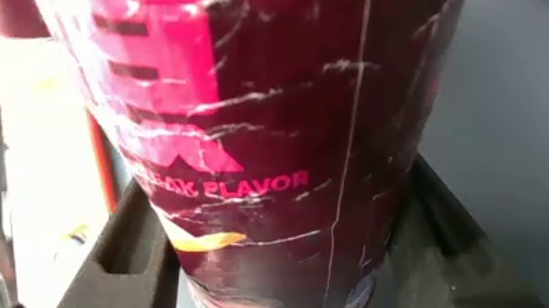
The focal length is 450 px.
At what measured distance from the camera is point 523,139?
0.243 m

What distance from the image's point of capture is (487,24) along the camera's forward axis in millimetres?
298

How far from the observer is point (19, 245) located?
423 millimetres

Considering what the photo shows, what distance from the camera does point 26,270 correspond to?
0.405 m

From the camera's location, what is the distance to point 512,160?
0.774ft

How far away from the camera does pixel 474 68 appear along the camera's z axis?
10.89 inches

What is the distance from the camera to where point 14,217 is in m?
0.440

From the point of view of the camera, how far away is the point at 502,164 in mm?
236

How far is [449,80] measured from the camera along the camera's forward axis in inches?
10.74

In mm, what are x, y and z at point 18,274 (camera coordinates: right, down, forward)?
(-238, 112, 405)

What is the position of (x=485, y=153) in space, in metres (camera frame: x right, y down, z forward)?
(0.109, -0.001, 0.240)

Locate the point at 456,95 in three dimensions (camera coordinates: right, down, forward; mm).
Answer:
(104, -34, 266)
